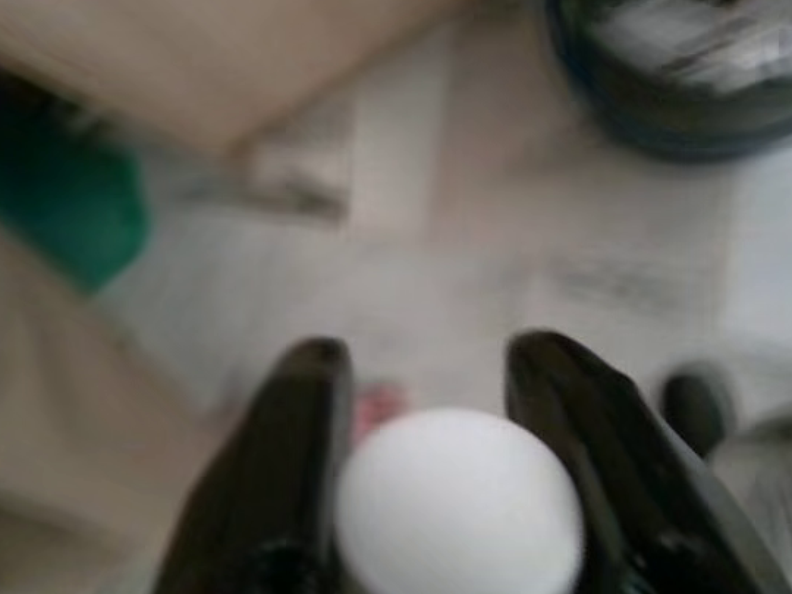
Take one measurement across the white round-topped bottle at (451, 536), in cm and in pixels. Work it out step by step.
Real span ~ 2.6 cm
Opposite edges: (336, 536), (583, 536)
Apparent span = 583 - 336 = 247 px
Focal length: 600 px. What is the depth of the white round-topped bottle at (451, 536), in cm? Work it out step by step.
Depth = focal length * real span / apparent span = 600 * 2.6 / 247 = 6.3 cm
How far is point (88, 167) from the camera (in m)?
0.828
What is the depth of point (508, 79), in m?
0.748
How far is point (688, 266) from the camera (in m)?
0.614
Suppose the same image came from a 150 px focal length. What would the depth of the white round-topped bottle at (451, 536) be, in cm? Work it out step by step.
Depth = focal length * real span / apparent span = 150 * 2.6 / 247 = 1.6 cm
